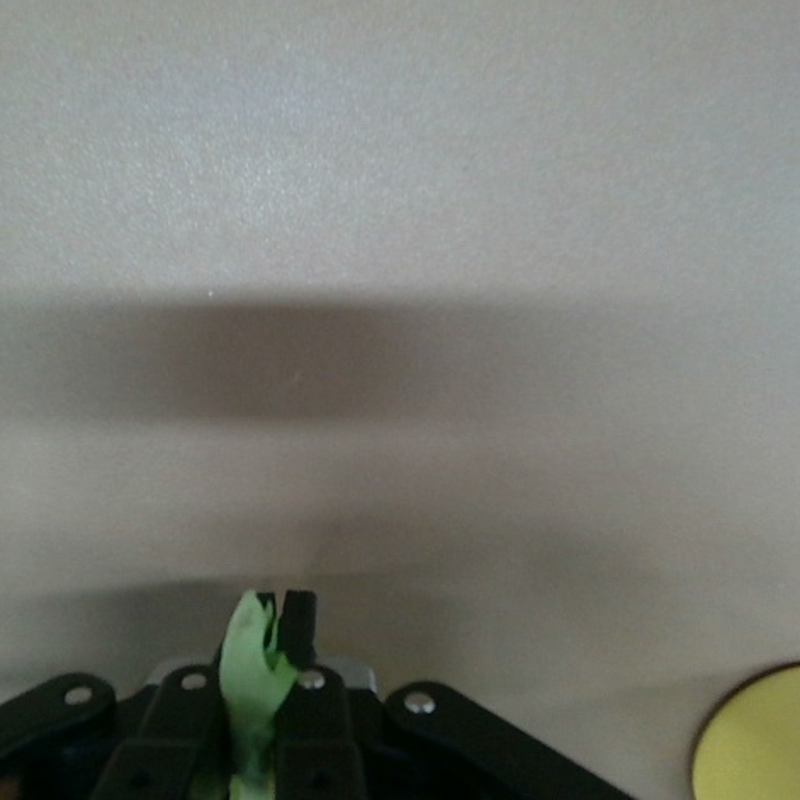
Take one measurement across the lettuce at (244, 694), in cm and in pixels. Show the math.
Real size: about 1.2 cm
Opposite edges: (221, 694), (287, 694)
Size in pixels = 287 - 221 = 66 px
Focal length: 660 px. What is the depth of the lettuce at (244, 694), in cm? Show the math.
Distance = focal length * real size / size in pixels = 660 * 1.2 / 66 = 12.0 cm
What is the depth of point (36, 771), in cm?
9.7
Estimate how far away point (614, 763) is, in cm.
18.0
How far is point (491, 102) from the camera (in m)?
0.147
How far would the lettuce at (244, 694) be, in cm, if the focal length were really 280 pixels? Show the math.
Distance = focal length * real size / size in pixels = 280 * 1.2 / 66 = 5.1 cm
